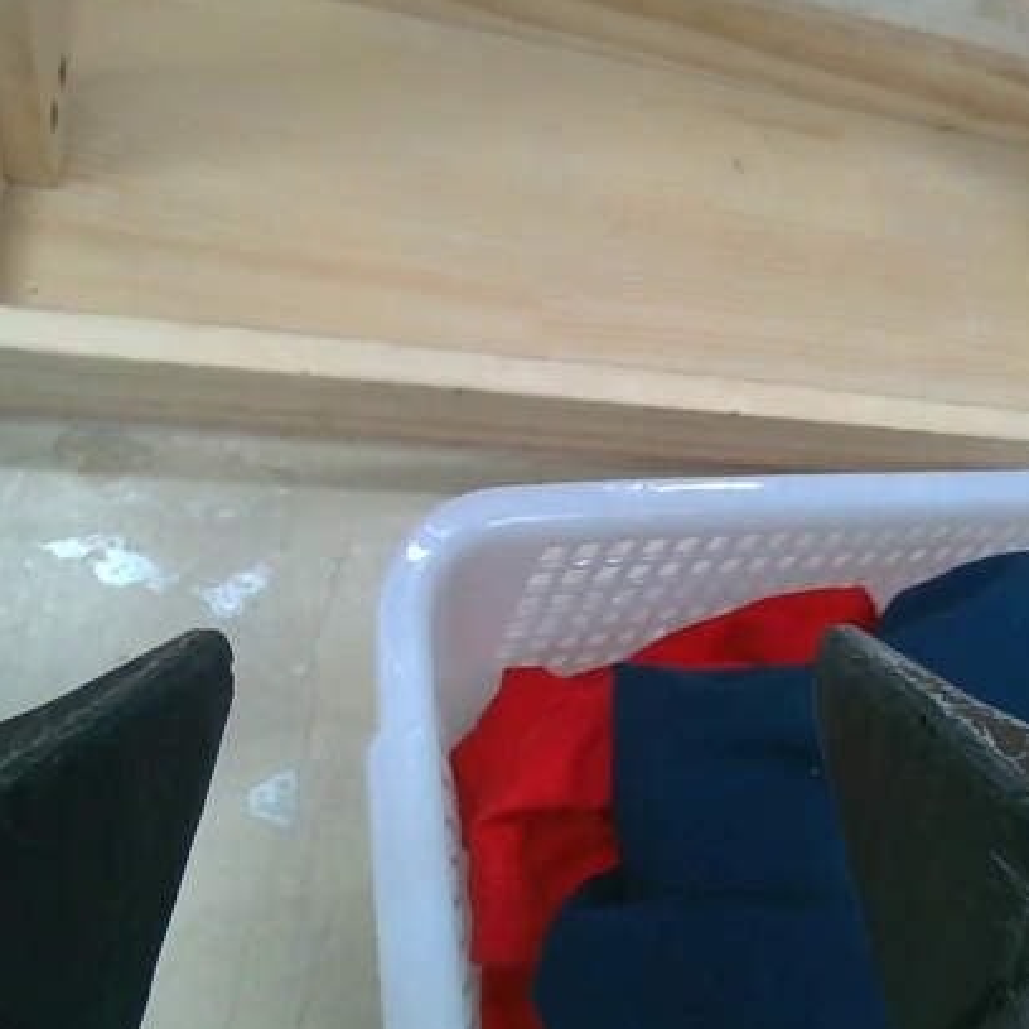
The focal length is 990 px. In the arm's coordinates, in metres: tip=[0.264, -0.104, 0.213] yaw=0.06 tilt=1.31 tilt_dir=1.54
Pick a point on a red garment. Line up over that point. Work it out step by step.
Red garment: pixel (530, 767)
Spot straight below the gripper: (409, 762)
Gap right in the picture ≈ 0.042 m
Gap up in the picture ≈ 0.009 m
Picture right, in the arm's axes = (cos(yaw), sin(yaw)) = (cos(0.06), sin(0.06)) = (0.998, 0.060)
Picture up, in the arm's axes = (-sin(yaw), cos(yaw)) = (-0.060, 0.998)
Move = gap right × picture right + gap up × picture up = 0.042 × (0.998, 0.060) + 0.009 × (-0.060, 0.998) = (0.041, 0.012) m
New position = tip + move = (0.264, -0.104) + (0.041, 0.012) = (0.305, -0.092) m
Length of the move = √(0.041² + 0.012²) = 0.043 m
Already lined up (within 0.02 m)? 0.043 ≥ 0.02, so no
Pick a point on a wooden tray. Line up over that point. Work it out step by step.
Wooden tray: pixel (387, 167)
Spot straight below the gripper: (409, 762)
Gap right in the picture ≈ -0.012 m
Gap up in the picture ≈ 0.261 m
Picture right, in the arm's axes = (cos(yaw), sin(yaw)) = (cos(0.06), sin(0.06)) = (0.998, 0.060)
Picture up, in the arm's axes = (-sin(yaw), cos(yaw)) = (-0.060, 0.998)
Move = gap right × picture right + gap up × picture up = -0.012 × (0.998, 0.060) + 0.261 × (-0.060, 0.998) = (-0.028, 0.260) m
New position = tip + move = (0.264, -0.104) + (-0.028, 0.260) = (0.236, 0.156) m
Length of the move = √((-0.028)² + 0.260²) = 0.262 m
Already lined up (within 0.02 m)? 0.262 ≥ 0.02, so no
